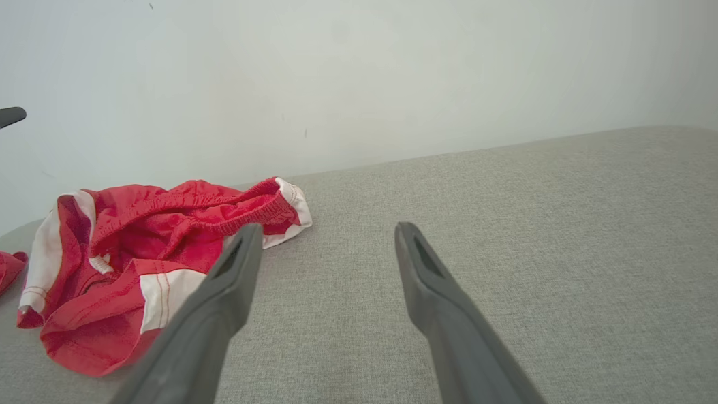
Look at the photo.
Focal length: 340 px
Operator: Give the 3D distance separating the spot at (496, 59) and the spot at (334, 358). Answer in cm. Roughly is fine.
Robot: 48
Operator: Estimate how far from the lens the spot at (673, 339) is. Answer in cm. Roughly is fine.
Robot: 19
Operator: Give the 3D distance separating the spot at (456, 134) and the spot at (482, 347). Answer in cm. Roughly is fine.
Robot: 54
Operator: How far off is the spot at (321, 389) from the spot at (388, 341)? Answer in cm. Roughly is fine.
Robot: 5
Operator: whether the spot at (388, 341) is farther from the viewer than the spot at (456, 134)
Robot: nope
